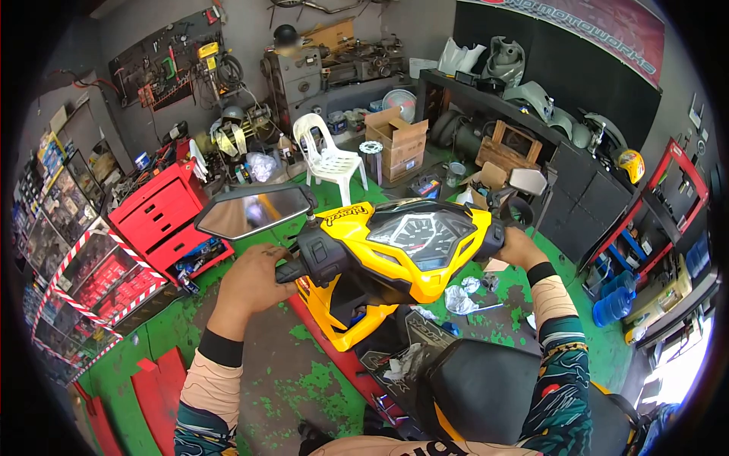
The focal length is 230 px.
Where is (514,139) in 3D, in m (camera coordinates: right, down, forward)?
(1.286, -0.724, 1.690)

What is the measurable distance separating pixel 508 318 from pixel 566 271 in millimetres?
858

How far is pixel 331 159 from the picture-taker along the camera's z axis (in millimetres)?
1853

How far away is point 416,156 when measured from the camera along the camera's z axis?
7.288ft

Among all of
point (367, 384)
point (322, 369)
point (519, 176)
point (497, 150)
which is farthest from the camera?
point (497, 150)

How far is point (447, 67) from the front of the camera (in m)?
1.843

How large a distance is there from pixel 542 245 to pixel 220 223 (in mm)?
2435

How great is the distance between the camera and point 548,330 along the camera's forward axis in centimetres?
29.3

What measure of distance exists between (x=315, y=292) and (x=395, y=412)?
940 mm

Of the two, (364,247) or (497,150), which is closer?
(364,247)

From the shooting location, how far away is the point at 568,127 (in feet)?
3.726

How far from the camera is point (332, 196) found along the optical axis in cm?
202.0

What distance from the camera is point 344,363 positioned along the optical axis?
1.081 meters

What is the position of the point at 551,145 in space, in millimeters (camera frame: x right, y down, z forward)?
(1475, -615, 1392)

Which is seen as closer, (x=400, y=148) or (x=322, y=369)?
(x=322, y=369)

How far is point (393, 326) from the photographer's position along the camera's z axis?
844 mm

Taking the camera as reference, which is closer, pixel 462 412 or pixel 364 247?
pixel 364 247

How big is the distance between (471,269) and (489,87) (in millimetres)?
1499

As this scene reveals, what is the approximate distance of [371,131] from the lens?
2.017 meters

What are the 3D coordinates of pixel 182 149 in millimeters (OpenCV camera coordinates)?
(-1351, -521, 1220)

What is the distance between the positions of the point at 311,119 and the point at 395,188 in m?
1.028

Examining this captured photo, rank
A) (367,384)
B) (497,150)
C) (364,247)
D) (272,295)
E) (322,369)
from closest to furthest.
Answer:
(272,295) → (364,247) → (367,384) → (322,369) → (497,150)

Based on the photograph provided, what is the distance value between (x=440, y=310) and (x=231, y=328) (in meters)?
1.411
